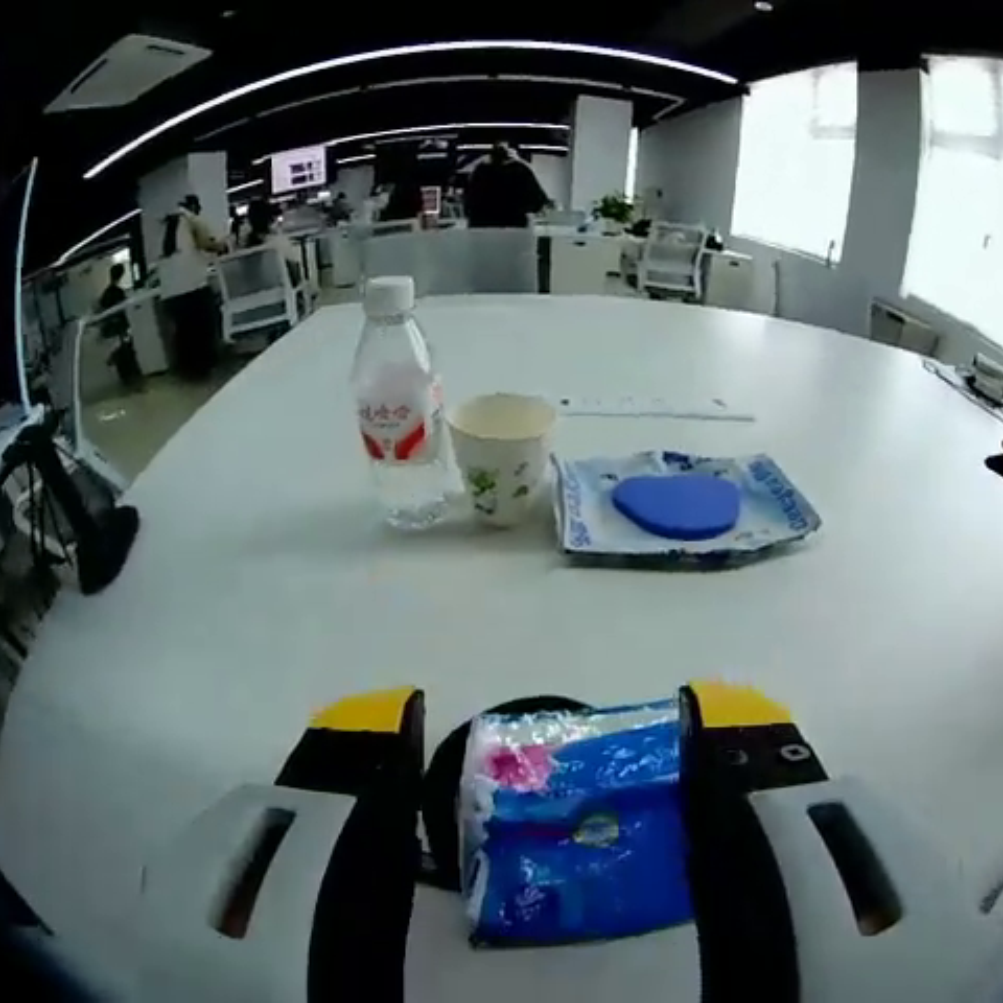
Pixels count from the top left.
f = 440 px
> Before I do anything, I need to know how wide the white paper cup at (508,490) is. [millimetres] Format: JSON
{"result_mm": 62}
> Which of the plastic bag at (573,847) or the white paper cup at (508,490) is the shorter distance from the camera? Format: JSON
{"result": "plastic bag"}
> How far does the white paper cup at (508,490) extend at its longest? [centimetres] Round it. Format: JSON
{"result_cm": 9}
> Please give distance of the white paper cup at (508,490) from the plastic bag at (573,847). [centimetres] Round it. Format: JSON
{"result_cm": 22}
